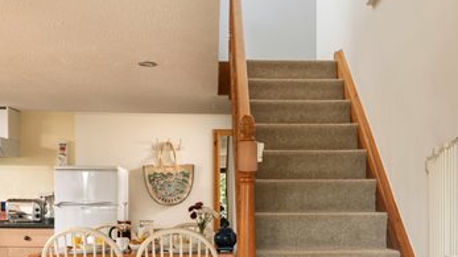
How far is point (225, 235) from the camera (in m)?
3.96
